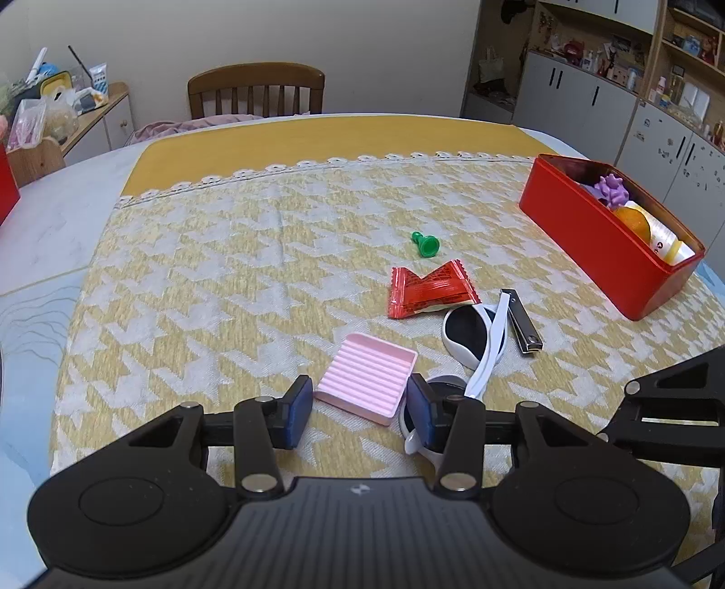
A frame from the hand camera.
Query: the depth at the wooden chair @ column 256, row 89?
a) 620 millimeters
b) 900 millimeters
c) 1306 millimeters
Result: b) 900 millimeters
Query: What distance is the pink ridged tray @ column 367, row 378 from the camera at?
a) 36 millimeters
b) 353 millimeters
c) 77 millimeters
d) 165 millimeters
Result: d) 165 millimeters
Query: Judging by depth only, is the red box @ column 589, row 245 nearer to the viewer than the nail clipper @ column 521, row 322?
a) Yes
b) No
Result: b) No
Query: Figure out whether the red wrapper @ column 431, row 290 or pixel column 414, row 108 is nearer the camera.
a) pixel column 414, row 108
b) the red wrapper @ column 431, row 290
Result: b) the red wrapper @ column 431, row 290
